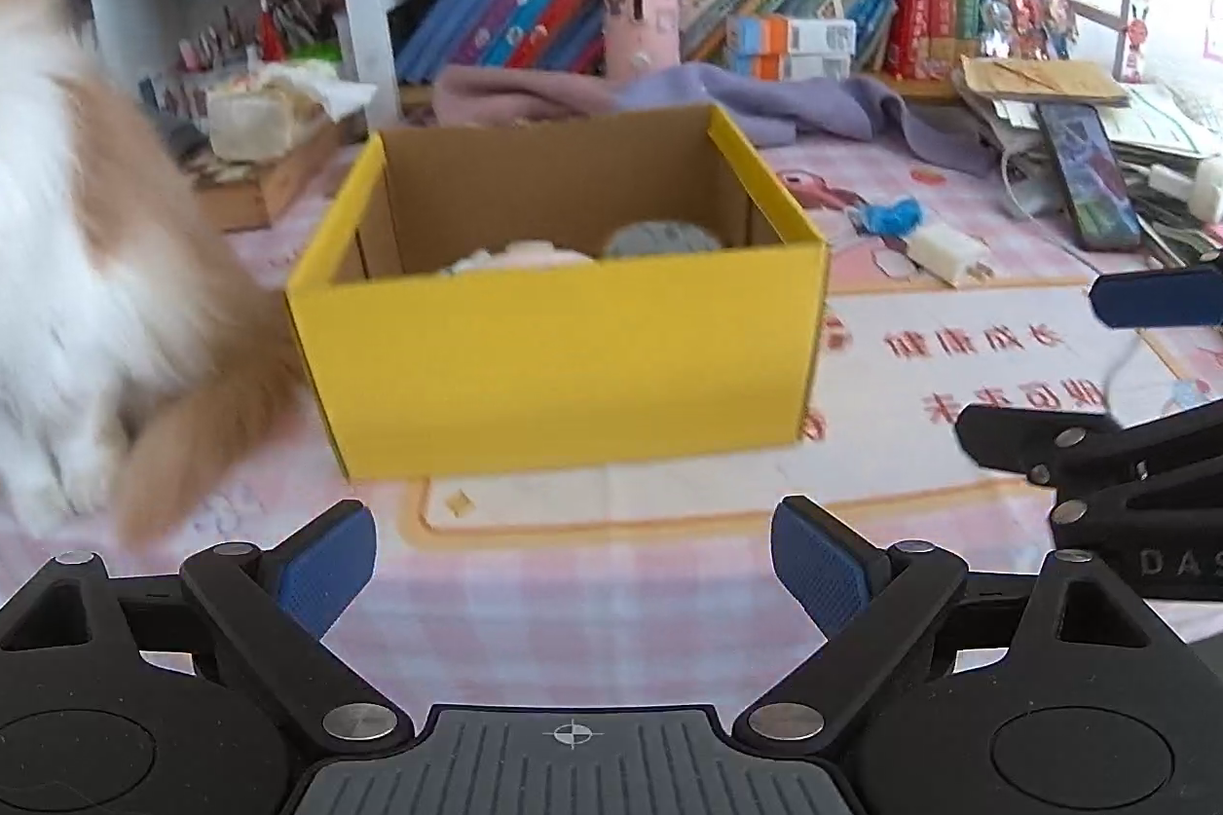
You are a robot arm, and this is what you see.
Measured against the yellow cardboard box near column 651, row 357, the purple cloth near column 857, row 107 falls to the right in the image.
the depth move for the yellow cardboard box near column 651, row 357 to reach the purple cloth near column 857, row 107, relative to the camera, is farther
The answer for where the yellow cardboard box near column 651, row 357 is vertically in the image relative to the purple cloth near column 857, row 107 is down.
